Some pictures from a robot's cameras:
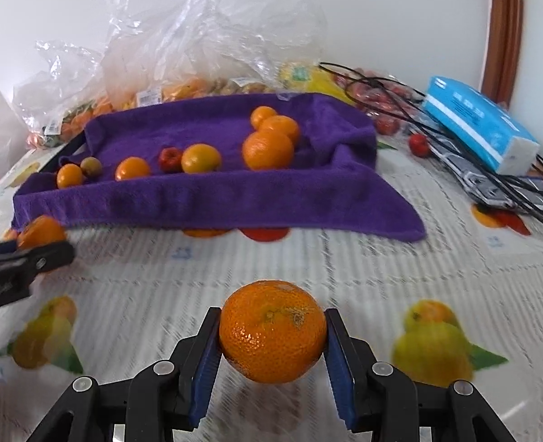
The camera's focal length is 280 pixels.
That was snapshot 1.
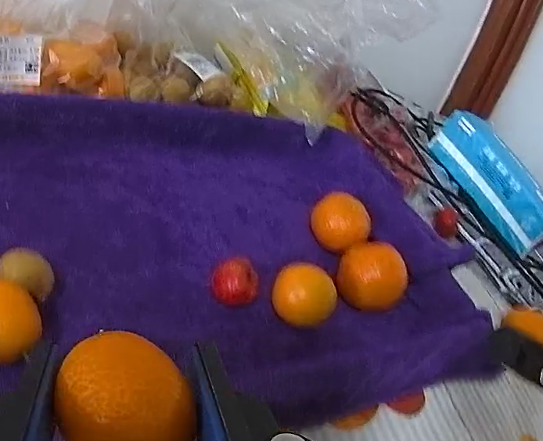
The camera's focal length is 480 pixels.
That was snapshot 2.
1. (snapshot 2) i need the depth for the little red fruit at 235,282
23.8 centimetres
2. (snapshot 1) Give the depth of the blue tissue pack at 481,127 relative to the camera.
24.2 centimetres
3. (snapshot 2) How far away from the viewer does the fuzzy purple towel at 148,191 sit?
28.8 centimetres
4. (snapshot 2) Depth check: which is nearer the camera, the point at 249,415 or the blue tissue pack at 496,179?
the point at 249,415
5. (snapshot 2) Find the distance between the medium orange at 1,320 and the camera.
15.4 centimetres
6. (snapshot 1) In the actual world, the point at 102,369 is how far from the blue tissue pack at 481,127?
40.6 centimetres
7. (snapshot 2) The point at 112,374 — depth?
9.2 centimetres
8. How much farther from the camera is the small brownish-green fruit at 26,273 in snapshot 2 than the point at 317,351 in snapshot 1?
8.9 centimetres
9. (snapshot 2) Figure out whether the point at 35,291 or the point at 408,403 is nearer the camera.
the point at 35,291
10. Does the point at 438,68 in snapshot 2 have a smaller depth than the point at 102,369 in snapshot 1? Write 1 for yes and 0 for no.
0
